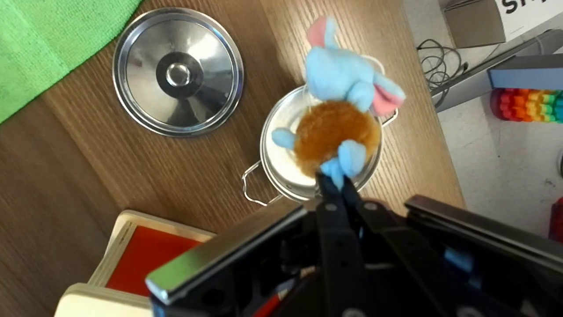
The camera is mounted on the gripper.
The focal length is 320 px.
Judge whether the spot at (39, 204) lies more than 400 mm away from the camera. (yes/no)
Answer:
No.
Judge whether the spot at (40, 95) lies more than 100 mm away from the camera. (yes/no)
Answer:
Yes.
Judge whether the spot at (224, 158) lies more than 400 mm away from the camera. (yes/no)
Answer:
No.
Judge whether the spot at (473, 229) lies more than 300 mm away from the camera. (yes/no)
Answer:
No.
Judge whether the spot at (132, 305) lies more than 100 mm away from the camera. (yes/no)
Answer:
Yes.
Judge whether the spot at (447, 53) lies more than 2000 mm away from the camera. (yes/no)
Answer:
No.
